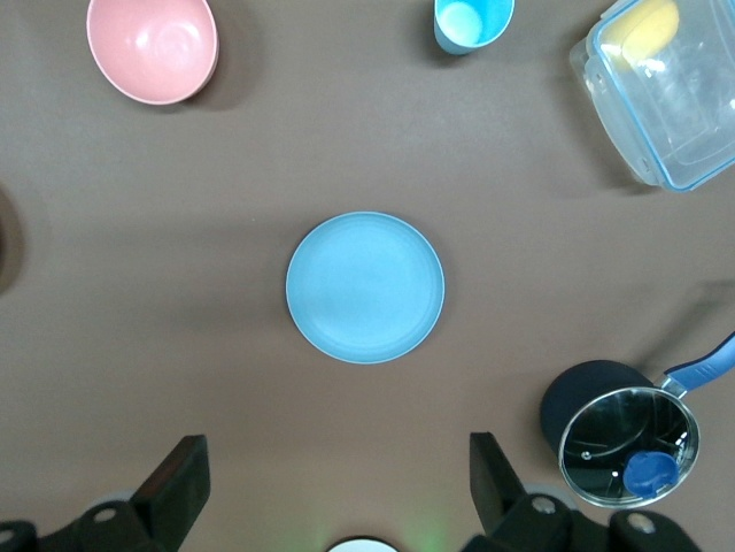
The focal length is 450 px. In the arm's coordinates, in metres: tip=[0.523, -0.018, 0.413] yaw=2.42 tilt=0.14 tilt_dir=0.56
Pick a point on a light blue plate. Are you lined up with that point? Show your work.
Light blue plate: pixel (365, 276)
Going straight down, the gripper lands at: (370, 245)
Offset right in the picture: about -0.007 m
Offset up in the picture: about -0.041 m
Picture right, in the arm's axes = (cos(yaw), sin(yaw)) = (cos(2.42), sin(2.42)) = (-0.751, 0.661)
Picture up, in the arm's axes = (-sin(yaw), cos(yaw)) = (-0.661, -0.751)
Move = offset right * picture right + offset up * picture up = -0.007 * (-0.751, 0.661) + (-0.041) * (-0.661, -0.751) = (0.032, 0.026) m
New position = tip + move = (0.523, -0.018) + (0.032, 0.026) = (0.555, 0.008) m
Length of the move = sqrt(0.032^2 + 0.026^2) = 0.041 m
Lined up (within 0.02 m)? 0.041 >= 0.02, so no
